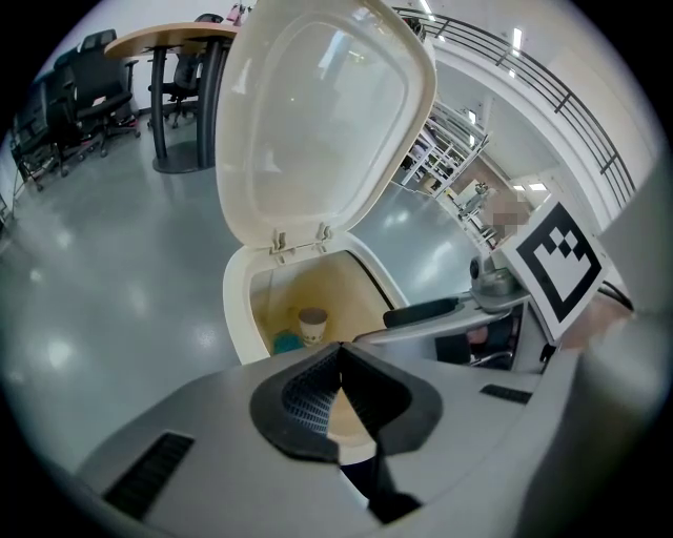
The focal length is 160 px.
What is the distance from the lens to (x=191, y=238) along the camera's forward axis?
0.399 m

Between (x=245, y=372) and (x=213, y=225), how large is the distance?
0.584 meters

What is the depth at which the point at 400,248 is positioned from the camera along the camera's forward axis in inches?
34.58

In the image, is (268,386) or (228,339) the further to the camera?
(228,339)

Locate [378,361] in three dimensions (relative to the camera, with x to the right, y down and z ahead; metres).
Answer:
(0.022, 0.051, 0.079)

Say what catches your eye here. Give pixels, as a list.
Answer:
- round wood-topped table [168, 40]

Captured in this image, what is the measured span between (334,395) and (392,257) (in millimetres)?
779

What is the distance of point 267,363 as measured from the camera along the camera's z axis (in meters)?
0.074

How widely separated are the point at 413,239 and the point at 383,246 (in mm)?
353

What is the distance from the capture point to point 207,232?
1.425 feet

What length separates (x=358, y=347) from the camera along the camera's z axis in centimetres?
9.7

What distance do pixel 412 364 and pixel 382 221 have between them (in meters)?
0.965

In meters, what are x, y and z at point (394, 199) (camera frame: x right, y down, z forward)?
(0.485, -0.591, 1.236)

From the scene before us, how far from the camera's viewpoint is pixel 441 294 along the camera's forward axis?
84.7cm

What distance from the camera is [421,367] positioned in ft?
0.220

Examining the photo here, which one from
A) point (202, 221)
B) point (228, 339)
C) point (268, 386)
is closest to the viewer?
point (268, 386)

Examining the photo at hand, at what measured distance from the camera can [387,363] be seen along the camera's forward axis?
7.6cm
